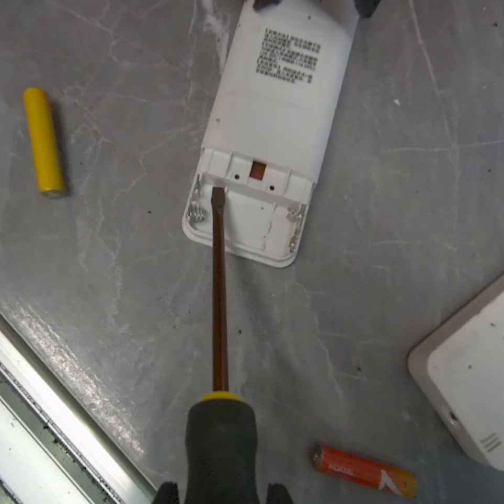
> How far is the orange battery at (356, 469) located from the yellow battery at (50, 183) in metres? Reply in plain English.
That's roughly 0.174 metres.
